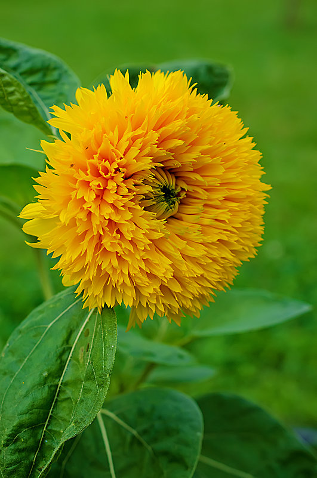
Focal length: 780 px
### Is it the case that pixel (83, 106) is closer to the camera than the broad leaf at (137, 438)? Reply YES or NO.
YES.

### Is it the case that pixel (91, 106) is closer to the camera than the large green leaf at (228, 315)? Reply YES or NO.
YES.

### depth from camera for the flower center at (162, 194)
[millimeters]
384 mm.

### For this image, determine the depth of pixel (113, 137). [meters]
0.359 m.

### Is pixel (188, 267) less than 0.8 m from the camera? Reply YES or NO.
YES.

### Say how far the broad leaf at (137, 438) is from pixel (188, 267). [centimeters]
14.6 cm.

